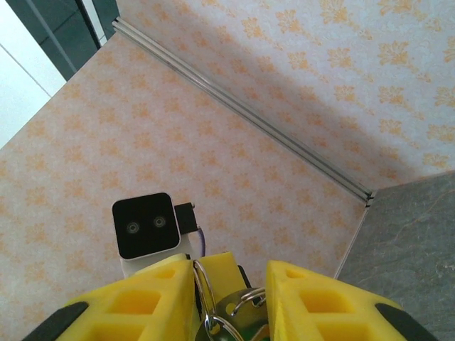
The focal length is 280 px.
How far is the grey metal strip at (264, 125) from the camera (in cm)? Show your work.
Actual size ≈ 95.9 cm
Edges: (114, 21), (369, 197)
Apparent size = √((369 - 114)² + (197 - 21)²) = 310 px
Distance = focal length · actual size / apparent size = 280 · 95.9 / 310 = 86.6 cm
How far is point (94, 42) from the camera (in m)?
2.501
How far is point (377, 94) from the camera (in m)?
0.550
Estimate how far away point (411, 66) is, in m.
0.464
